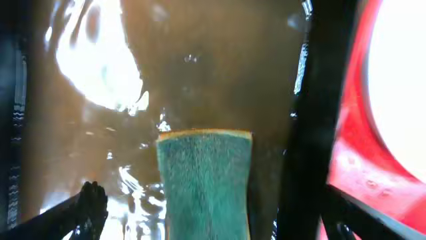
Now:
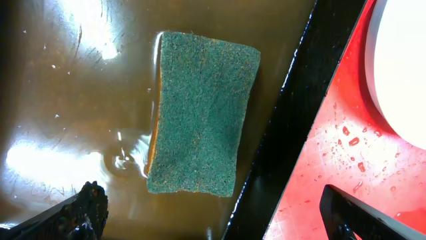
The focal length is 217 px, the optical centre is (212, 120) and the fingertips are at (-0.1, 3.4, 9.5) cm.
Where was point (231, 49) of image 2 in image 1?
[221, 143]
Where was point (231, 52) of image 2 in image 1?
[221, 146]
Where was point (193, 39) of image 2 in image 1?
[186, 141]
